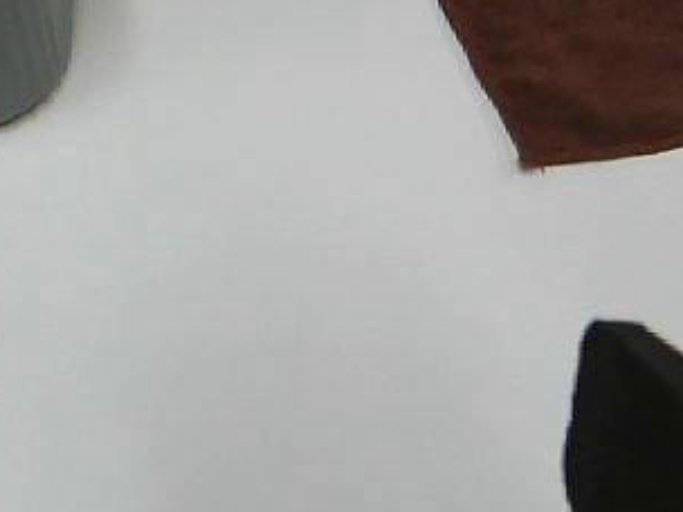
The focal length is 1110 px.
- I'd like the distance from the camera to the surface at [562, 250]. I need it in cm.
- The surface at [562, 250] sits about 44.1 cm away.
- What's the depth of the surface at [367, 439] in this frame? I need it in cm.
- It's roughly 39.6 cm from the lens.
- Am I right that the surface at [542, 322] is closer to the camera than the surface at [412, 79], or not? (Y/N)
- Y.
